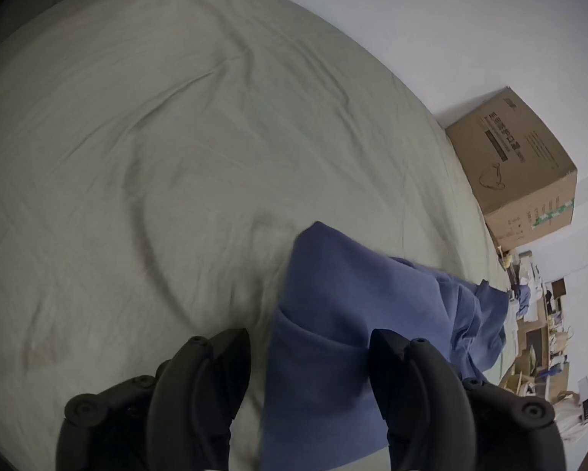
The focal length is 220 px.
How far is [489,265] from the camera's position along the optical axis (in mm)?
442

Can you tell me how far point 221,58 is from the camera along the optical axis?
161mm

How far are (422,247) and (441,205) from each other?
6.49 inches

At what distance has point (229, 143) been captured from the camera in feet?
0.44

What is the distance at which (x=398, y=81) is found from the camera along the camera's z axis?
2.196 feet

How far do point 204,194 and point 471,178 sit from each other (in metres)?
1.07

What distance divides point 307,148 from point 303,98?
0.08m

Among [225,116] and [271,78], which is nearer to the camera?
[225,116]

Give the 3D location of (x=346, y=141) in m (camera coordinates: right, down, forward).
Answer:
(0.054, -0.100, 0.212)

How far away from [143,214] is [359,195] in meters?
0.17

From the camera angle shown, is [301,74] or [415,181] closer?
[301,74]

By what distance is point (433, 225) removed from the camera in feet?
0.87

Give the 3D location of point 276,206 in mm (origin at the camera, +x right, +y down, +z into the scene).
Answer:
(-11, -18, 136)

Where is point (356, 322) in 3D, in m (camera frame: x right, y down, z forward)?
(0.033, 0.048, 0.109)

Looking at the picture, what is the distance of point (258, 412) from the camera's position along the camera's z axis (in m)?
0.09

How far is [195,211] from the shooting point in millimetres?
107

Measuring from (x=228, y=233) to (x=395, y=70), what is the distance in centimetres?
109.2

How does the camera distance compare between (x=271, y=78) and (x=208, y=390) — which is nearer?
(x=208, y=390)

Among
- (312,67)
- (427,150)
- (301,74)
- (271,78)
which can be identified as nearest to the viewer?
(271,78)

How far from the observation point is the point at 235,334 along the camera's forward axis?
0.09m

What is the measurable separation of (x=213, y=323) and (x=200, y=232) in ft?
0.15

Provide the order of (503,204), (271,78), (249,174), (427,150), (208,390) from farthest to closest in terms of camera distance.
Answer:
(503,204), (427,150), (271,78), (249,174), (208,390)

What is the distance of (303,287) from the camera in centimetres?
11.5
